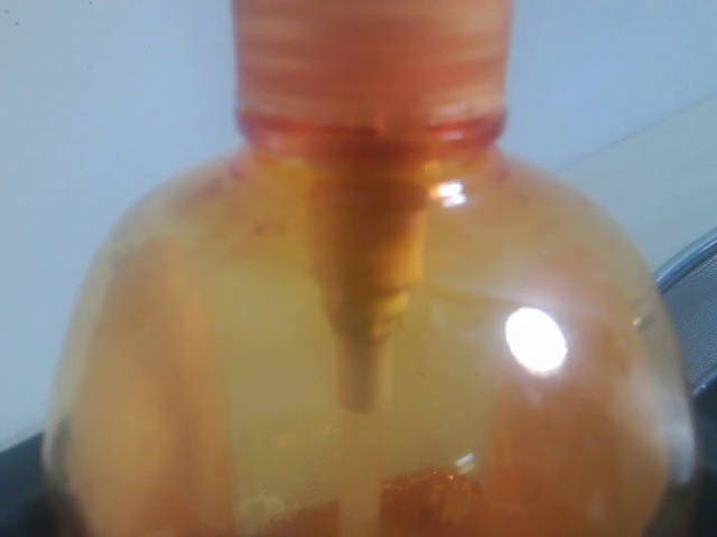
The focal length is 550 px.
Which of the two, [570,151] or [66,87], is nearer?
[66,87]

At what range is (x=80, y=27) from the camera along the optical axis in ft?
1.038

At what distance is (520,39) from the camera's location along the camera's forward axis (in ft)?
1.227

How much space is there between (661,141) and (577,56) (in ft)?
0.291

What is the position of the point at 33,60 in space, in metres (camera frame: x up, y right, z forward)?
(0.104, -0.183, 0.316)

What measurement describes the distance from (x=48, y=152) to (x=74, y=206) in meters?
0.036

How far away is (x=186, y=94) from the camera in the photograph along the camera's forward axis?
0.348 meters

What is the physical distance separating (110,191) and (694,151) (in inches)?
15.22

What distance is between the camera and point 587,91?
39.5cm

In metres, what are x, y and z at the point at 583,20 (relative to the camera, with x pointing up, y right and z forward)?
(0.148, 0.150, 0.369)

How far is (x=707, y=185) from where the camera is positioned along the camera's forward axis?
0.345 m

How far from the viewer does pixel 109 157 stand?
347 mm

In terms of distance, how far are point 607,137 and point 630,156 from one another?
0.076ft

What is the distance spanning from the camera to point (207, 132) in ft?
1.181

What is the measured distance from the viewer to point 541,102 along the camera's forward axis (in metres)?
0.397

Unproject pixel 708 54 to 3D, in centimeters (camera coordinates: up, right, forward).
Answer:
(13.2, 24.5, 38.7)

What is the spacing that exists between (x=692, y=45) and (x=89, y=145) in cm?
40.5

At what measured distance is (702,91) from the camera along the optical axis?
40.3 cm

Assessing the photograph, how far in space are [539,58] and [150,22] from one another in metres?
0.252
